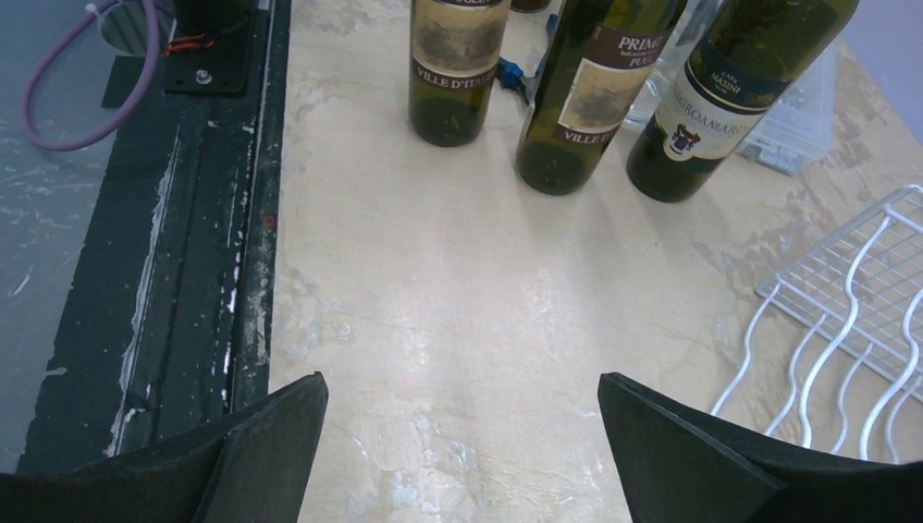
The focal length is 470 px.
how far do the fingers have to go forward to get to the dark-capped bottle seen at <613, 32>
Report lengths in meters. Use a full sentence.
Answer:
Along the tool axis, the dark-capped bottle seen at <613, 32> sits beyond the tool tip by 0.225 meters.
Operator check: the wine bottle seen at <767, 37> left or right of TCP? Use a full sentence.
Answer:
Compared with the jaws, the wine bottle seen at <767, 37> is off to the right.
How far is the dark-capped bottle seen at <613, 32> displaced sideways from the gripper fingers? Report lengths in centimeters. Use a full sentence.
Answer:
Taken left-right from the claw, the dark-capped bottle seen at <613, 32> is located 9.3 centimeters right.
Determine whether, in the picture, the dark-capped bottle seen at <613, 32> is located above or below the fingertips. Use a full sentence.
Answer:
In the picture, the dark-capped bottle seen at <613, 32> is above the fingertips.
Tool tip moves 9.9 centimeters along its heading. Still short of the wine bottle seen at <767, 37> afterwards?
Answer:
yes
